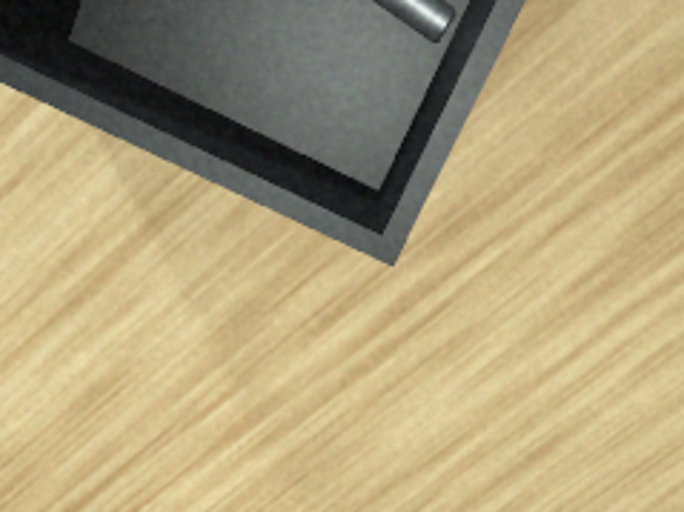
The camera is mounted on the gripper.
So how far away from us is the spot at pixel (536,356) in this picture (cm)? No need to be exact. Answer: approx. 21 cm
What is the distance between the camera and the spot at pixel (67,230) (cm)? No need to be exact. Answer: approx. 21 cm
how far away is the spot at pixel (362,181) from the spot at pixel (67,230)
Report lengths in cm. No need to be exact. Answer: approx. 8 cm
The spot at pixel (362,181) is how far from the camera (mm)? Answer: approx. 203 mm
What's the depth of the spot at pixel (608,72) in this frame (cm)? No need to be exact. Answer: approx. 20 cm
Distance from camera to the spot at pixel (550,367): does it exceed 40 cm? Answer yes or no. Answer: no
